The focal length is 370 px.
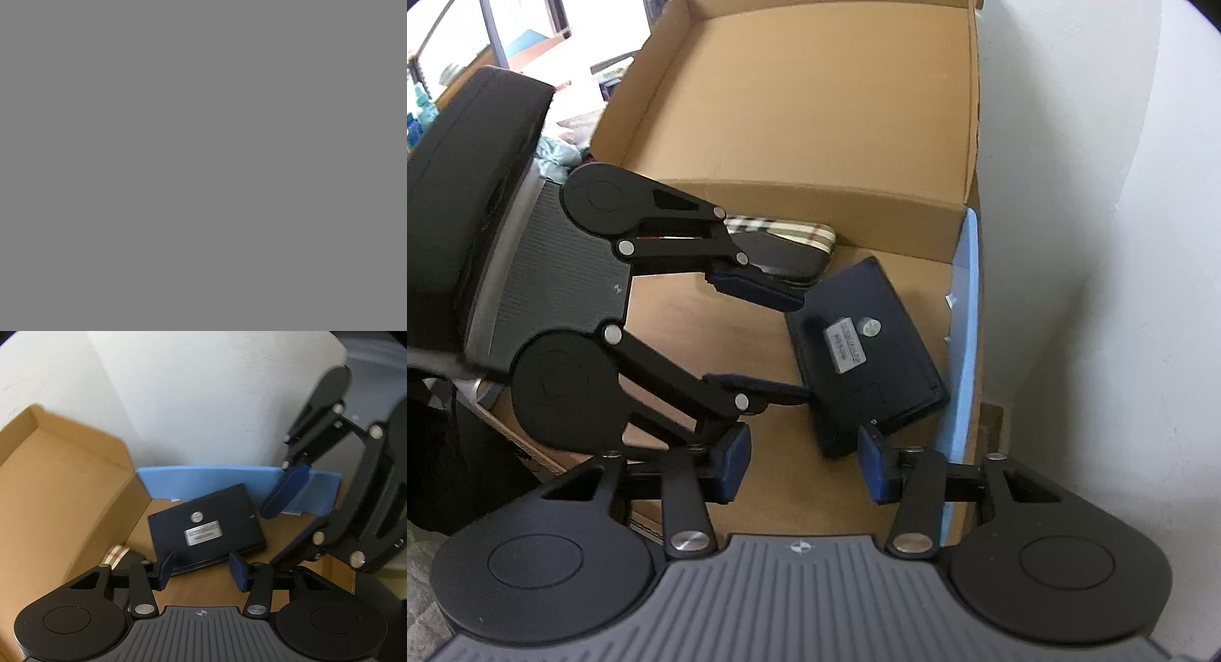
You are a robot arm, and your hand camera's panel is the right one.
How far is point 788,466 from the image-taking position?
194mm

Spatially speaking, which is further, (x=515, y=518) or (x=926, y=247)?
(x=926, y=247)

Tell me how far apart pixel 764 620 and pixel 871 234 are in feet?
0.89

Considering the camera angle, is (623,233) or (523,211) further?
(623,233)

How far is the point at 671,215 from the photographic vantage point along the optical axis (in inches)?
6.65

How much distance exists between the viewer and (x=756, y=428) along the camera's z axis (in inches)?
8.22

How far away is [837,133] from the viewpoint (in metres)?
0.26

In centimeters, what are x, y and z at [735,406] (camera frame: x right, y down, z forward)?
(-2.9, 3.0, 16.4)

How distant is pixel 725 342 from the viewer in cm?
24.9

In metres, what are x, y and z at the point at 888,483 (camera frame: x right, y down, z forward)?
(0.024, 0.039, 0.096)

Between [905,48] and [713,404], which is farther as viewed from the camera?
[905,48]

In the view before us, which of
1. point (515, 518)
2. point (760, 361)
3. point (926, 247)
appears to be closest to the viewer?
point (515, 518)

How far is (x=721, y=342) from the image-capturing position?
0.816 feet

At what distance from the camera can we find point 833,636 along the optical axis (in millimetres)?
35

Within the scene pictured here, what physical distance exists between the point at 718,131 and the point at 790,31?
139 mm

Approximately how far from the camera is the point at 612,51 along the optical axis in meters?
1.24

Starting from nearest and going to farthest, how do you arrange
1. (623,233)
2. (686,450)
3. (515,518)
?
1. (515,518)
2. (686,450)
3. (623,233)

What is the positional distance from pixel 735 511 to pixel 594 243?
0.15 meters

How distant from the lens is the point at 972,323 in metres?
0.17

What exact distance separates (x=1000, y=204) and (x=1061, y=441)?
0.30 meters

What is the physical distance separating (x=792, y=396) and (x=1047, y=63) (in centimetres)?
39.3

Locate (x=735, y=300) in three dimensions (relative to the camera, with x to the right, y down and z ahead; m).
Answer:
(-0.047, -0.027, 0.270)

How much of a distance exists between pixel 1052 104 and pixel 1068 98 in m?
0.02
